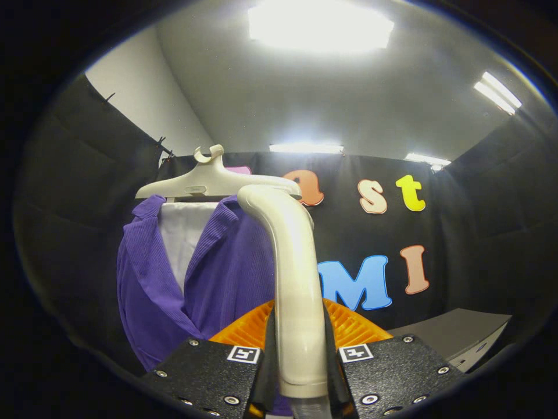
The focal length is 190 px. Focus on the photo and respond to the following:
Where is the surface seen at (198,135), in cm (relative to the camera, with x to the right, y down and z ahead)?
(-128.8, -132.1, 260.7)

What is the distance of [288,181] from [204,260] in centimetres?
21.9

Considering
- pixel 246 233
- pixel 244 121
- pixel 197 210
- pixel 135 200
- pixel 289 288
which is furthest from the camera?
pixel 244 121

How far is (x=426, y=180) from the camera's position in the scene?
966 mm

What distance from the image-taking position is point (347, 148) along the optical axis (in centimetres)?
303.1

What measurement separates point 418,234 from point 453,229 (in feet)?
0.765

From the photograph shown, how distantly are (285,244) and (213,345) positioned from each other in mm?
91

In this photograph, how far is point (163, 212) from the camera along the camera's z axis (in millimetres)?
321

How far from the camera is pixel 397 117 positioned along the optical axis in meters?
1.992

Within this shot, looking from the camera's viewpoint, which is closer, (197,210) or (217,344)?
(217,344)

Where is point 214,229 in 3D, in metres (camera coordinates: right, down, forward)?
(-0.096, 0.033, 0.272)

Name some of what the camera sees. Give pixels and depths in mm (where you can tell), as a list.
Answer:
- cream plastic hanger [206, 180]
- purple jacket [223, 279]: 244 mm
- steamer handle [293, 279]: 113 mm
- flat grey worktop [461, 331]

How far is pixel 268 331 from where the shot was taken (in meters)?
0.086

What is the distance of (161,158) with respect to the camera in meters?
1.146

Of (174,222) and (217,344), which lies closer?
(217,344)

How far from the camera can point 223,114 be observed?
2.489 m

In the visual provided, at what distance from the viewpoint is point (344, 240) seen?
0.822 m

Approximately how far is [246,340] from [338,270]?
76.4 centimetres
